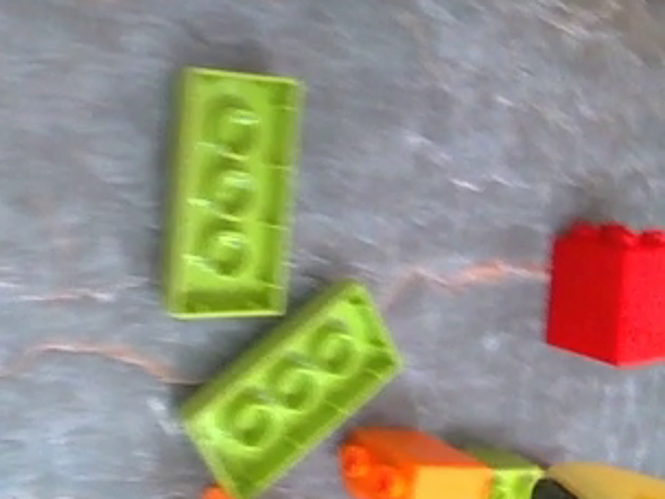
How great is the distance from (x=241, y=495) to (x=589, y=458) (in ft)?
0.53

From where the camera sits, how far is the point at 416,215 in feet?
0.91

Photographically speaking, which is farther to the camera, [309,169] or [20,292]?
[309,169]

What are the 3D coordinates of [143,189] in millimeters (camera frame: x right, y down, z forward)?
(-50, -16, 221)

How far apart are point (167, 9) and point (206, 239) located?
2.40 inches

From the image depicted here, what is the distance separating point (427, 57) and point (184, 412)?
0.13m

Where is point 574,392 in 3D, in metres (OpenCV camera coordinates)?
(0.088, 0.052, 0.334)

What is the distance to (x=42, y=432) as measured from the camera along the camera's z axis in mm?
216

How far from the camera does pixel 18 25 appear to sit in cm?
19.5

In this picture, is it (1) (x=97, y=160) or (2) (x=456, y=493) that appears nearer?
(1) (x=97, y=160)

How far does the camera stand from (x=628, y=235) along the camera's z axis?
11.60 inches

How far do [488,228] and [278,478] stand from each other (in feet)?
0.35

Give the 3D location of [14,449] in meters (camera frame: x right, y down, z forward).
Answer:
(-0.080, 0.051, 0.212)

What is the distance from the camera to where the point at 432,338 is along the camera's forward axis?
289 millimetres

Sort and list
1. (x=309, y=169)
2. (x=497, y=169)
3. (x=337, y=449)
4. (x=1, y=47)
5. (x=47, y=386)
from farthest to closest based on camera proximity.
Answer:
(x=497, y=169) > (x=337, y=449) > (x=309, y=169) > (x=47, y=386) > (x=1, y=47)

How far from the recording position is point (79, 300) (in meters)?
0.22

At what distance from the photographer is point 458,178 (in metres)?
0.28

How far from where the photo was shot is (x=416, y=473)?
25.0 cm

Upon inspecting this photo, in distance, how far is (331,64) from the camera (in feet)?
0.82

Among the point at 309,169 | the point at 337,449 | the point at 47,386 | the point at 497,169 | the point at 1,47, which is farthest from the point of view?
the point at 497,169

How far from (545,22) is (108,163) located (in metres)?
0.16

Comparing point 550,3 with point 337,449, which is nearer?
point 337,449

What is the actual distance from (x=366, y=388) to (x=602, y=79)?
145 mm
